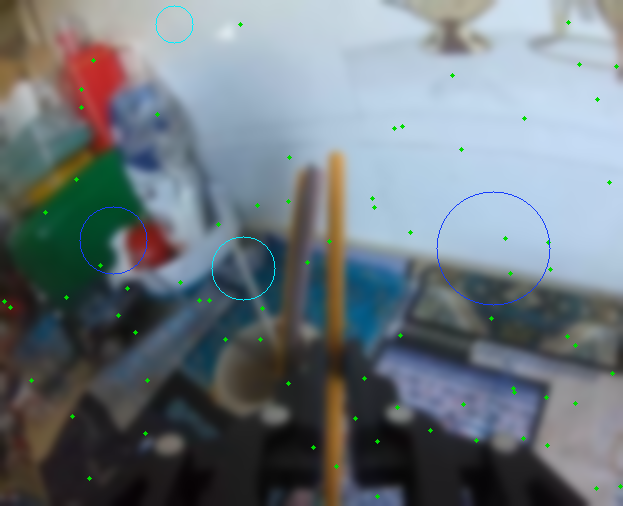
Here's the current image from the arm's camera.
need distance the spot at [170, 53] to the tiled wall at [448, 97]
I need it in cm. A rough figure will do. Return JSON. {"value_cm": 36}
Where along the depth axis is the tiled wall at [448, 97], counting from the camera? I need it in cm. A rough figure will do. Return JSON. {"value_cm": 22}
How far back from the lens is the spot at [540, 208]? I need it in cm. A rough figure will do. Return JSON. {"value_cm": 23}
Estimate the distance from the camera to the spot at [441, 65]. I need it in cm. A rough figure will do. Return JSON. {"value_cm": 21}
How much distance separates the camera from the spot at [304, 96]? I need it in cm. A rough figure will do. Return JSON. {"value_cm": 31}
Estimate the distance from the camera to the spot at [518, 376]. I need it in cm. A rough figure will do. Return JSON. {"value_cm": 25}
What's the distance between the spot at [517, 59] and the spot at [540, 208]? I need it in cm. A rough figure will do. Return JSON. {"value_cm": 12}
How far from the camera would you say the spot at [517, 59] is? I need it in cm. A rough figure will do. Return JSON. {"value_cm": 17}
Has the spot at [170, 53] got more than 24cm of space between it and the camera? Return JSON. {"value": true}
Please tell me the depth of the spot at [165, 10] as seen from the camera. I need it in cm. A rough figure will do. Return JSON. {"value_cm": 32}
